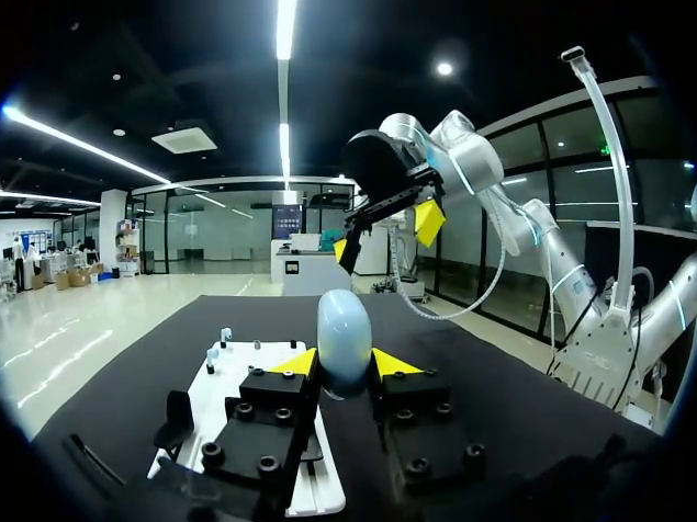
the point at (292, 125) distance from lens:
272.5 centimeters
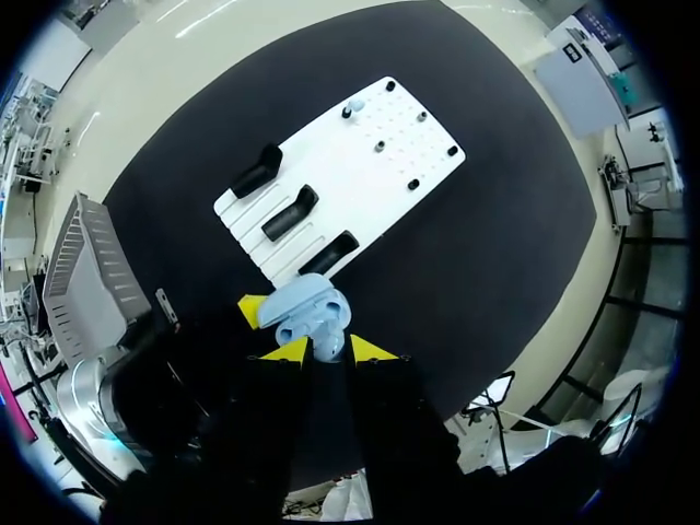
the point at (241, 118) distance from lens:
24.9 centimeters
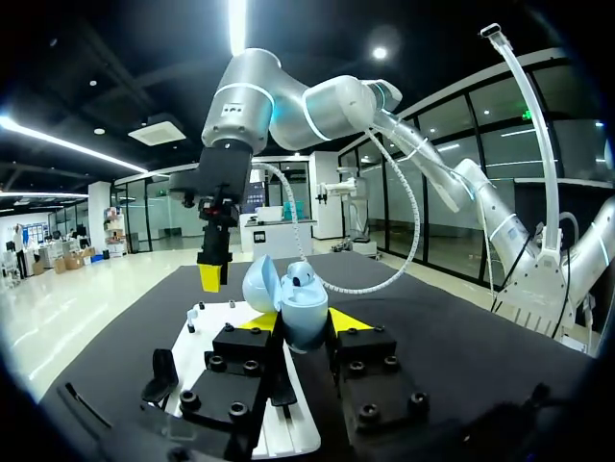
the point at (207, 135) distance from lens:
22.4 centimeters
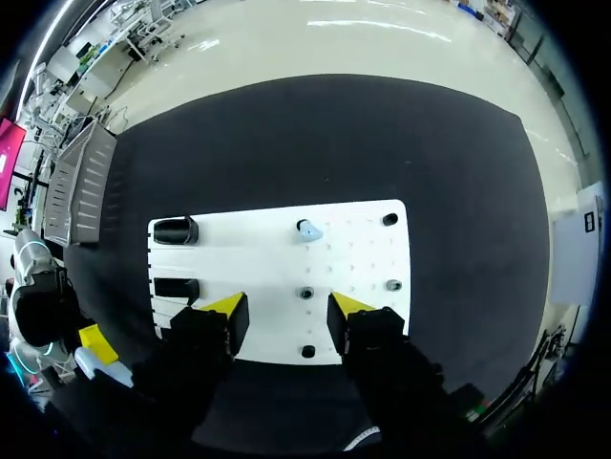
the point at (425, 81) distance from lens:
20.1 centimeters
